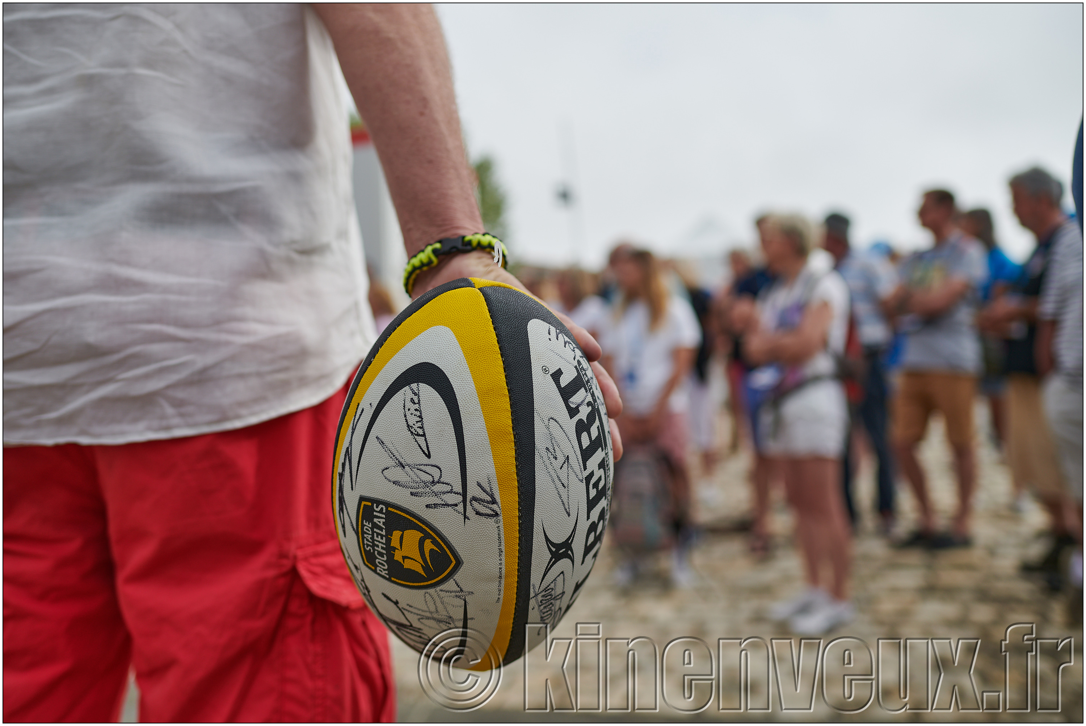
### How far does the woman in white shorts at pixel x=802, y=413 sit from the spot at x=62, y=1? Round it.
Around 265 cm.

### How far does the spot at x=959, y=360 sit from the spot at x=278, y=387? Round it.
Around 373 cm.

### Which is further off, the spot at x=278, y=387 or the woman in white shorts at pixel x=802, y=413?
The woman in white shorts at pixel x=802, y=413.

